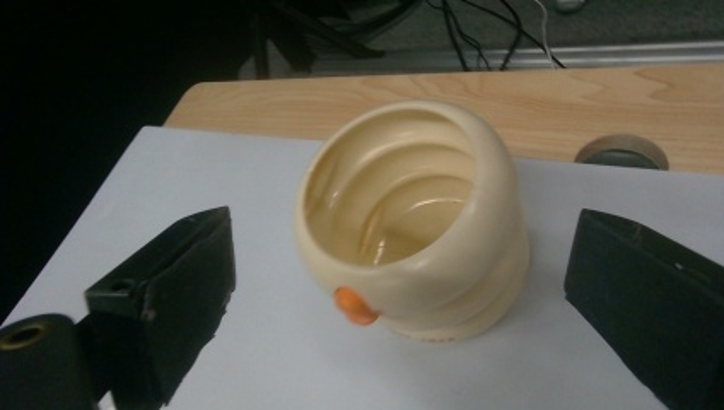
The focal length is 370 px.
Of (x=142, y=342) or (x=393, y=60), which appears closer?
(x=142, y=342)

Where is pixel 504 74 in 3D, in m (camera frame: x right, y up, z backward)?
(0.121, 0.110, -0.313)

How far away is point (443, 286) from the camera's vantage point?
141mm

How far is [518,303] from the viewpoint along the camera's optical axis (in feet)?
0.675

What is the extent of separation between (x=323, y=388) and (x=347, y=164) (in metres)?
0.140

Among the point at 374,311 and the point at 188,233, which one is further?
the point at 374,311

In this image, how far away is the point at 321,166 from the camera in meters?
0.183

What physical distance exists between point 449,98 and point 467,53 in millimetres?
1002

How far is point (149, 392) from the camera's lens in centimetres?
6.4

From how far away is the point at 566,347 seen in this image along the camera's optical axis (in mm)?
186

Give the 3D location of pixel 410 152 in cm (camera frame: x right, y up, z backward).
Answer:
(2.7, 2.8, -20.5)

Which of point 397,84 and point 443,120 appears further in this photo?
point 397,84

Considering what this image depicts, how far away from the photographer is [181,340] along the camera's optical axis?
7.0 centimetres

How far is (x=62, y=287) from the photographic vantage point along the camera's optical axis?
16.11 inches

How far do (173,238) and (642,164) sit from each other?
0.911 feet

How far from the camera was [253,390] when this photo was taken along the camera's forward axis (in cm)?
24.9

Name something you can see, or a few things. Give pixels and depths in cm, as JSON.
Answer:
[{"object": "cup", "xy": [410, 224], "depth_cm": 23.7}]

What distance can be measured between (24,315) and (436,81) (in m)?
0.512
